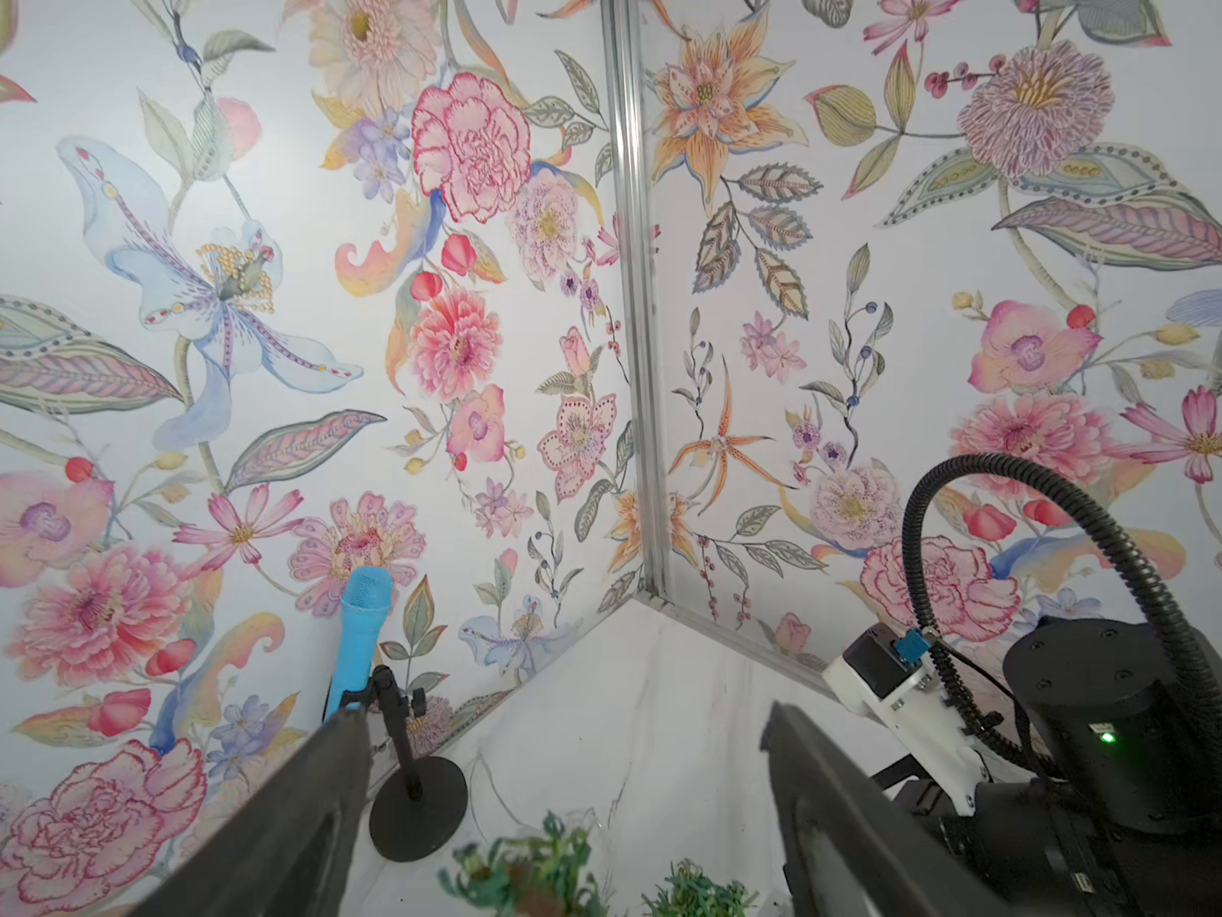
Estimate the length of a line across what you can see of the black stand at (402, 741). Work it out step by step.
Real size: about 20.2 cm
Opposite edges: (384, 665), (429, 854)
Apparent size = sqrt((429 - 384)^2 + (854 - 665)^2) = 194 px
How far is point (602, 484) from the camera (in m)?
0.840
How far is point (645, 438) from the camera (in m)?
0.869
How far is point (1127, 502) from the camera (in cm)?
47.3
